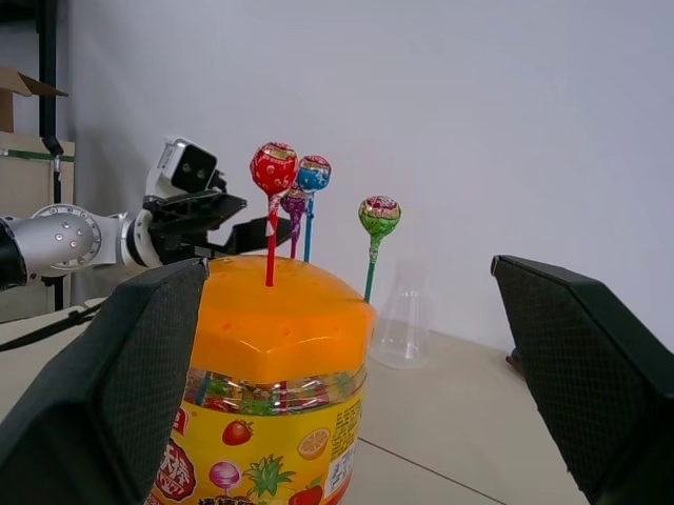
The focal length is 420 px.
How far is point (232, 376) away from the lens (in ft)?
0.689

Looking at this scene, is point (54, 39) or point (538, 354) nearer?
point (538, 354)

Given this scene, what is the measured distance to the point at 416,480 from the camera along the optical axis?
1.205ft

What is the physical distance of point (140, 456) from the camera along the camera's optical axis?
6.6cm

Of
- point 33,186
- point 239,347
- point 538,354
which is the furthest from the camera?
point 33,186

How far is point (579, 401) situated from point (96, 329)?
0.079 m

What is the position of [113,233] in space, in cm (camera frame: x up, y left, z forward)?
(1.4, 19.3, 37.3)

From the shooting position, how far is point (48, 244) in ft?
1.108

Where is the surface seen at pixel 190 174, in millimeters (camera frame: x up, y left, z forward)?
(64, 119, 356)

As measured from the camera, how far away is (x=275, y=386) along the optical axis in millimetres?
210

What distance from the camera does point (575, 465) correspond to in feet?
0.231

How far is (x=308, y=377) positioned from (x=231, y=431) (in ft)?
0.159

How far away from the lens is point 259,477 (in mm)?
219

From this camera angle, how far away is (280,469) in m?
0.220

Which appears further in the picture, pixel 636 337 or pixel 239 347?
pixel 239 347

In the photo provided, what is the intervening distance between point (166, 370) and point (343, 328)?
153mm

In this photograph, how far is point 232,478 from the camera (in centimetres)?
21.9

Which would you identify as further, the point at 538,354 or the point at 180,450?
the point at 180,450

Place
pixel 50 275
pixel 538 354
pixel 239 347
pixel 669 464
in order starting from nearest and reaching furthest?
pixel 669 464
pixel 538 354
pixel 239 347
pixel 50 275

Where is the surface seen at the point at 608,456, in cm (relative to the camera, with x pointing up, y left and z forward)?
(-3.2, -4.3, 6.3)

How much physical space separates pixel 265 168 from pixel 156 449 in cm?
16.4

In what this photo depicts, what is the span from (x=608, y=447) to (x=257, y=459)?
190mm

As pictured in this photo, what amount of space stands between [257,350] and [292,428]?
4.7 centimetres
